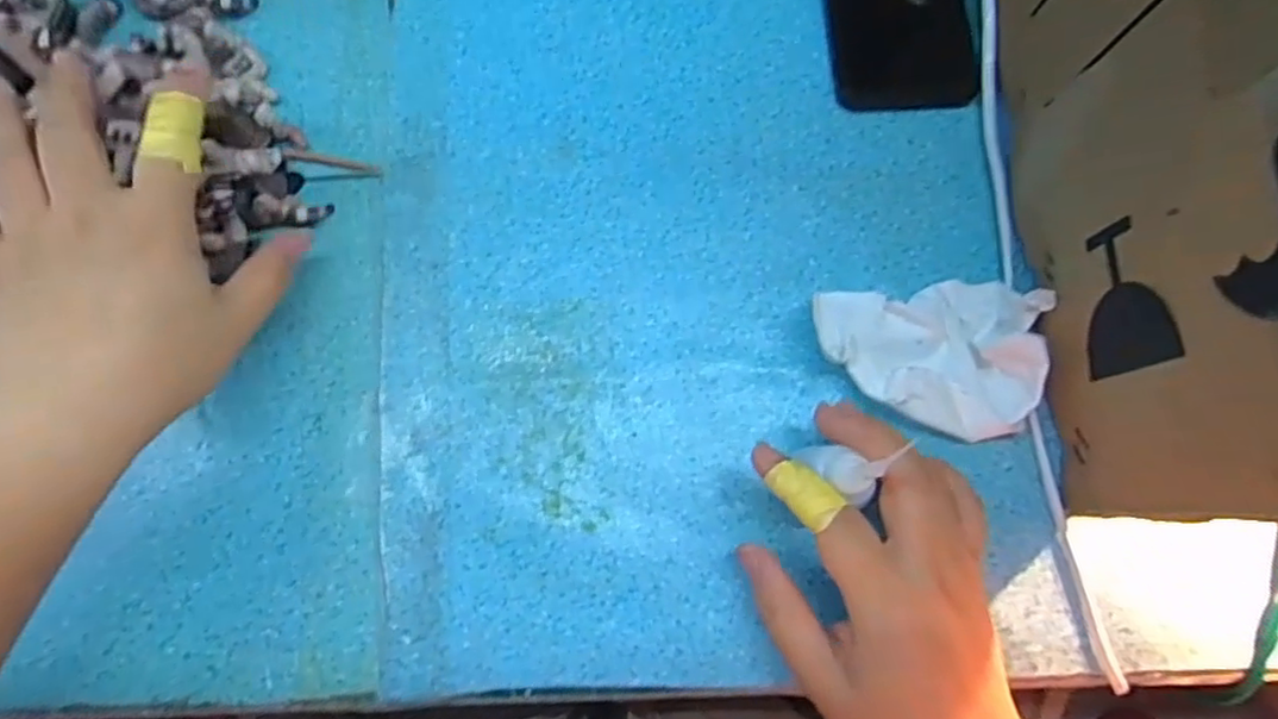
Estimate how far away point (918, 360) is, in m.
0.327
